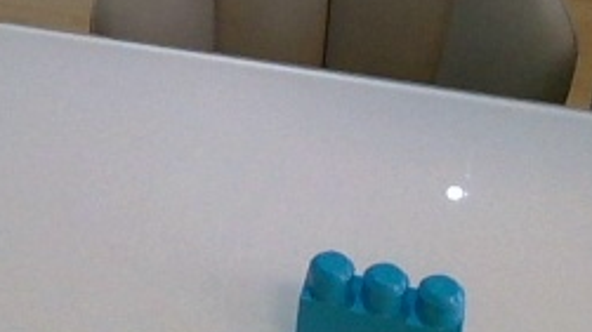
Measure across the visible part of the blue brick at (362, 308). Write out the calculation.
Real size ~ 9.3 cm
Opposite edges: (300, 294), (461, 331)
Apparent size = sqrt((461 - 300)**2 + (331 - 294)**2) = 165 px
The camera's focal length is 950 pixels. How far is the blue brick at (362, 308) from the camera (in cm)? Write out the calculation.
Depth = focal length * real size / apparent size = 950 * 9.3 / 165 = 53.5 cm
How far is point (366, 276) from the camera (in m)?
0.549
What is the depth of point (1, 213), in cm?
69.1
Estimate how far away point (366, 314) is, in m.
0.545
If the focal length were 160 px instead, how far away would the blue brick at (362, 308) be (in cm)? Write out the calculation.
Depth = focal length * real size / apparent size = 160 * 9.3 / 165 = 9.0 cm
